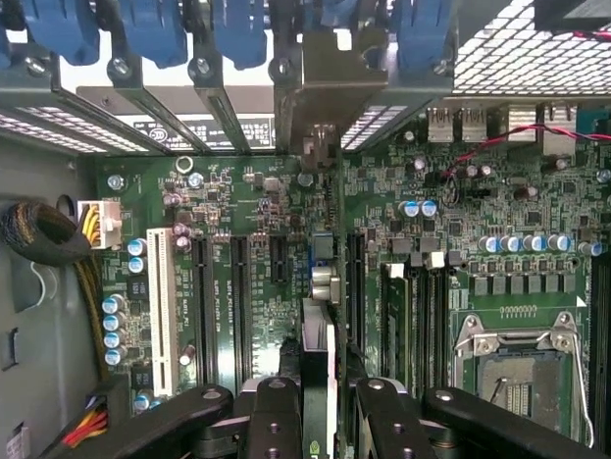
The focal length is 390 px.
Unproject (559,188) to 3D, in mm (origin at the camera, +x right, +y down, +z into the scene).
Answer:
(144, -23, 219)

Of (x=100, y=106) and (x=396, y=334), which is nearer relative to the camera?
(x=100, y=106)

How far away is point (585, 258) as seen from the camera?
0.22 m

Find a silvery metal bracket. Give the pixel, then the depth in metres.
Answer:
(320,88), 0.101 metres

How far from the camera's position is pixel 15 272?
0.488 ft

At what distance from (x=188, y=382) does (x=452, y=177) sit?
180 millimetres

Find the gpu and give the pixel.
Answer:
[319,378]

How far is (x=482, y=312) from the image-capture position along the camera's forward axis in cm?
21.8

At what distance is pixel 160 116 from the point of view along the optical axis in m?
0.13

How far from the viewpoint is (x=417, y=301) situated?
0.21 m

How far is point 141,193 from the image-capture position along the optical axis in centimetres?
20.3

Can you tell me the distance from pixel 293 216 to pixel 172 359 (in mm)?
98

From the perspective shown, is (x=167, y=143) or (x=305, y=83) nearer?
(x=305, y=83)

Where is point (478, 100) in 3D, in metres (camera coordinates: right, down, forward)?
(0.081, -0.060, 0.182)

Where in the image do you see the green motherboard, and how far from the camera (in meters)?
[253, 221], 0.208 meters

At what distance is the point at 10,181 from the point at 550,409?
29.4 centimetres

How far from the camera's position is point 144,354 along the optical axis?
8.06 inches

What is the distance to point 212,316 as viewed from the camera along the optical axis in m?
0.21

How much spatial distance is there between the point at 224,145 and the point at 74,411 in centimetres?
14.8

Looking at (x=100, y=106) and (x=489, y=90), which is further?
(x=489, y=90)
